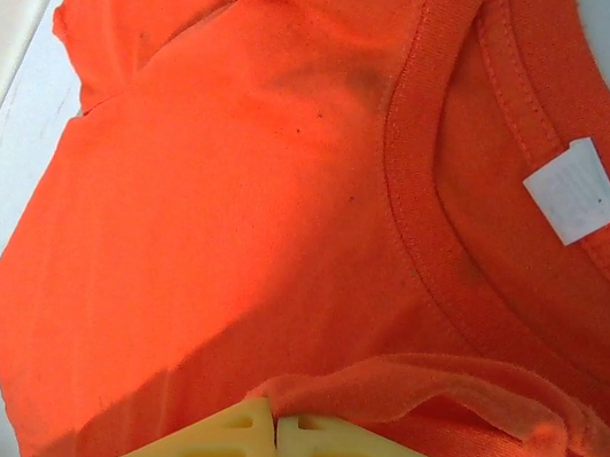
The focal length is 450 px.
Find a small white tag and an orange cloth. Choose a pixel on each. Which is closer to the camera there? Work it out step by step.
Small white tag: at (570, 189), depth ≈ 14.2 cm
Orange cloth: at (282, 209), depth ≈ 22.3 cm
Comparison: 14.2 < 22.3
Answer: small white tag
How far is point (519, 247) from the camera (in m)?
0.157
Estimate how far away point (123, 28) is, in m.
0.280
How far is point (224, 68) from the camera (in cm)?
22.5
